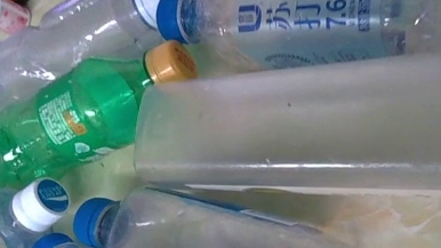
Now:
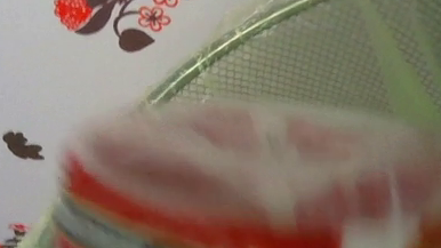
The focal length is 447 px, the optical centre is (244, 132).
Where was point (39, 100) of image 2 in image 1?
out of view
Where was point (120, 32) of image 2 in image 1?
out of view
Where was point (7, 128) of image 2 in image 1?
out of view
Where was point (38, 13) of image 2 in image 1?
out of view
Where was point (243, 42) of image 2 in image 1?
out of view
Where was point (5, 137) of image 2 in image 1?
out of view
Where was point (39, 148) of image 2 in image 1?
out of view
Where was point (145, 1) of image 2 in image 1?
out of view
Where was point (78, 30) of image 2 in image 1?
out of view
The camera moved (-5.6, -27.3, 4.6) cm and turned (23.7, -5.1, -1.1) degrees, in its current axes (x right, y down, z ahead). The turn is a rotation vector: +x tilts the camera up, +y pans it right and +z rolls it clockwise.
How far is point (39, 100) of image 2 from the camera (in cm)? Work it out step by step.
In image 1: out of view, so can't triangulate
Depth ≈ 36.0 cm
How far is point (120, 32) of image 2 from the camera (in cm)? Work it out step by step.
In image 1: out of view, so can't triangulate
Depth ≈ 30.9 cm
